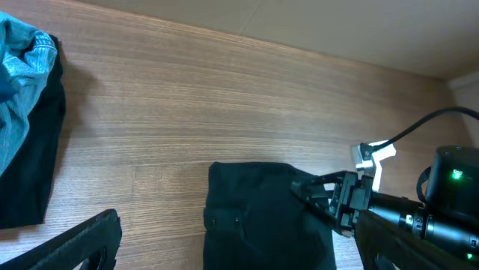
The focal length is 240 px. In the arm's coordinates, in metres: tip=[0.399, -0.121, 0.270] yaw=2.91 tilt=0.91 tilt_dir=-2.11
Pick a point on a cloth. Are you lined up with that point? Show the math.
Cloth: pixel (27, 46)
Going straight down, the gripper lands at: (164, 230)
Offset right in the image ≈ -0.182 m
Offset up in the image ≈ 0.189 m
Image right, in the arm's axes = (cos(yaw), sin(yaw)) = (cos(2.91), sin(2.91)) = (-0.973, 0.230)
Image up, in the arm's axes = (-sin(yaw), cos(yaw)) = (-0.230, -0.973)
Move = offset right × image right + offset up × image up = -0.182 × (-0.973, 0.230) + 0.189 × (-0.230, -0.973) = (0.134, -0.226) m
Goal = tip + move = (0.399, -0.121) + (0.134, -0.226) = (0.533, -0.347) m
Distance to move = √(0.134² + (-0.226)²) = 0.263 m
Lined up (within 0.02 m)? 0.263 ≥ 0.02, so no
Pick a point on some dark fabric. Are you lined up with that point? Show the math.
Dark fabric: pixel (265, 235)
Going straight down, the gripper lands at: (164, 230)
Offset right in the image ≈ 0.157 m
Offset up in the image ≈ -0.005 m
Image right, in the arm's axes = (cos(yaw), sin(yaw)) = (cos(2.91), sin(2.91)) = (-0.973, 0.230)
Image up, in the arm's axes = (-sin(yaw), cos(yaw)) = (-0.230, -0.973)
Move = offset right × image right + offset up × image up = 0.157 × (-0.973, 0.230) + (-0.005) × (-0.230, -0.973) = (-0.152, 0.041) m
Goal = tip + move = (0.399, -0.121) + (-0.152, 0.041) = (0.247, -0.080) m
Distance to move = √((-0.152)² + 0.041²) = 0.157 m
Lined up (within 0.02 m)? 0.157 ≥ 0.02, so no
